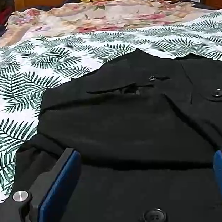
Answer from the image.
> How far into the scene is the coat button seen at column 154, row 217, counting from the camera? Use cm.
18.1
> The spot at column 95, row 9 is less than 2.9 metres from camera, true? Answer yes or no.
Yes
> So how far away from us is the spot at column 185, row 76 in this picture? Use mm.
408
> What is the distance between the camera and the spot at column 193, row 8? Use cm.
116.6
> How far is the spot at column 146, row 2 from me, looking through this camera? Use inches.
51.4
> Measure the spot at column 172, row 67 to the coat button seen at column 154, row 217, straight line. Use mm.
337
